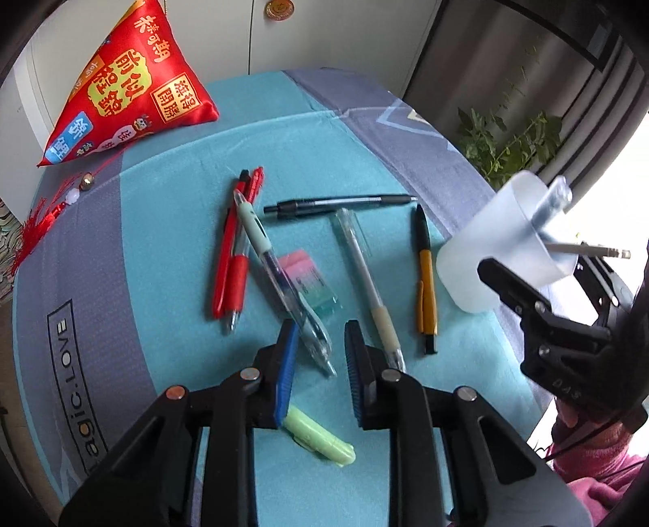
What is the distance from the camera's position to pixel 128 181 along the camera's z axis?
0.566 feet

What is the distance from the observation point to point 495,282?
12.2cm

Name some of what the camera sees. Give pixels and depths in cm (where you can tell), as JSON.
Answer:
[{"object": "beige grip", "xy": [385, 329], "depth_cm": 15.0}, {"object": "orange pen", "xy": [426, 279], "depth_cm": 17.2}, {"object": "pink-green eraser", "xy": [312, 276], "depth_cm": 15.5}, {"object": "pink sleeve", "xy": [596, 470]}, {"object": "black pen", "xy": [340, 202], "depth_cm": 18.9}, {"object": "red pyramid cushion", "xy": [130, 89]}]

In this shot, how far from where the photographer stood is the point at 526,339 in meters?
0.092

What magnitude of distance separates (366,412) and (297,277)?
10.1cm

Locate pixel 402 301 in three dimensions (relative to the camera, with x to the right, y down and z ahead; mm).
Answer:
(54, 26, 168)

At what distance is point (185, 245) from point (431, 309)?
0.180 metres

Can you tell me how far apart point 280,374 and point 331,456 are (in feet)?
0.257

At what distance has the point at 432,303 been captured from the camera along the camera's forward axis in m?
0.161

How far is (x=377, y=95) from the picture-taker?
1.042 ft

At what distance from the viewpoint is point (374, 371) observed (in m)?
0.079

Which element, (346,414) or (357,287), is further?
(357,287)

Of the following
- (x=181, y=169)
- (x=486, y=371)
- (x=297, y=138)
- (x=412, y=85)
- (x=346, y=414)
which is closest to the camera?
(x=346, y=414)

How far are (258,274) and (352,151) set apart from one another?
0.161m

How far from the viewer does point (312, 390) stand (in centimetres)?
13.2

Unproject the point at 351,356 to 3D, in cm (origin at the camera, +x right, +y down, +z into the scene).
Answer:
(1.0, 3.6, 9.2)

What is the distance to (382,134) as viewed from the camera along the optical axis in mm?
262

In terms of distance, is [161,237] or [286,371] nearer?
[286,371]
